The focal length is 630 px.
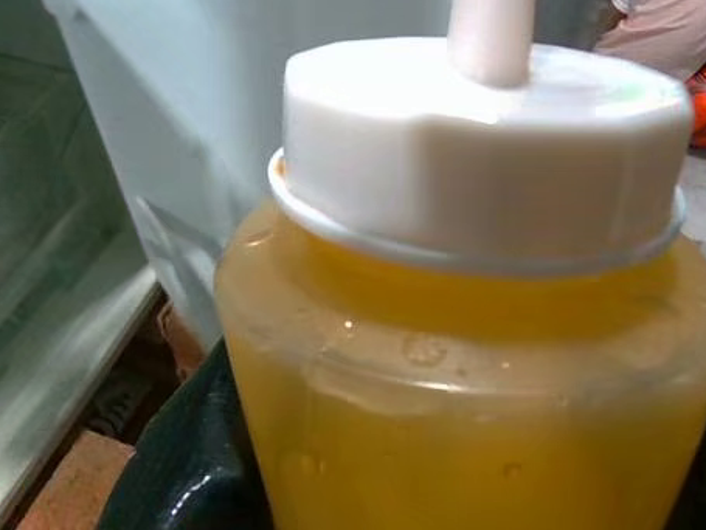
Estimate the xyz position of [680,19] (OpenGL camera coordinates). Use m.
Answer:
(0.656, 0.494, -1.201)

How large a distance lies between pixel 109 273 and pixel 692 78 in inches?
47.16

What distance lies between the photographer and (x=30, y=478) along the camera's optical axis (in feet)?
2.187

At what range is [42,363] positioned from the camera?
2.379ft

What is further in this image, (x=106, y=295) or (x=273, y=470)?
(x=106, y=295)

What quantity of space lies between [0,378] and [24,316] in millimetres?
70

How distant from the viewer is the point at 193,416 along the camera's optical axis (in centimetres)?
6.4

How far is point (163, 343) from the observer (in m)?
0.864

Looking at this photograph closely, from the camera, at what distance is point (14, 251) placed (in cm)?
67.3

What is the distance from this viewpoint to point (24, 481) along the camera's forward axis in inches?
25.93

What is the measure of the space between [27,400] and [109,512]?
0.728 meters

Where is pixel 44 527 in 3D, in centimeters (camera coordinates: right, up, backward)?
(-31.2, -26.6, -66.5)

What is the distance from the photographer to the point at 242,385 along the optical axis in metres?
0.061

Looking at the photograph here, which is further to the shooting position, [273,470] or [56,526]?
[56,526]

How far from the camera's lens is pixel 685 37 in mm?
1211

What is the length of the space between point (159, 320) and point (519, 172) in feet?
2.650

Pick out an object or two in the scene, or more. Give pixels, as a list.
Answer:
- yellow bottle (475, 397)
